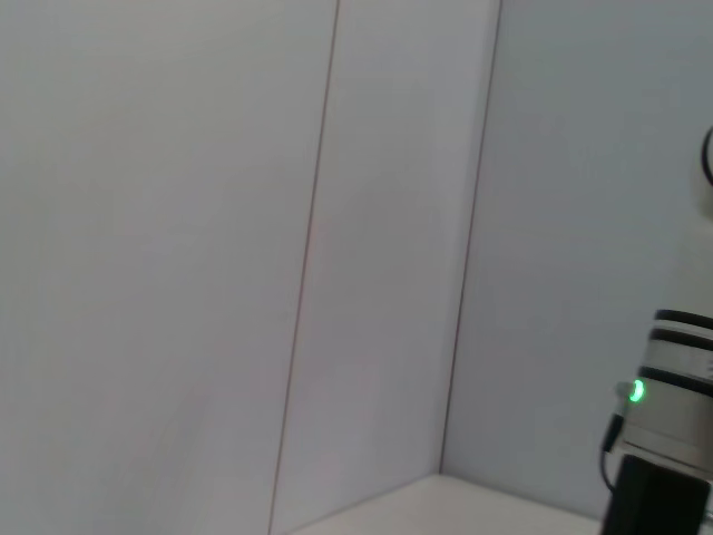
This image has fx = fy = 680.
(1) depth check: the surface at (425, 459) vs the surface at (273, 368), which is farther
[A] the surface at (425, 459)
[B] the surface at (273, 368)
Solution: [A]
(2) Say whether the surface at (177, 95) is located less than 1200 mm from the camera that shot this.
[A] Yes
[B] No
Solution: [A]
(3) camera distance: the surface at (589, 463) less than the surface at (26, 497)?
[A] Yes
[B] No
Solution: [B]
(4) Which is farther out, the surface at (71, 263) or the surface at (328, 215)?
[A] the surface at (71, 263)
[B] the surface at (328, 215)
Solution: [B]
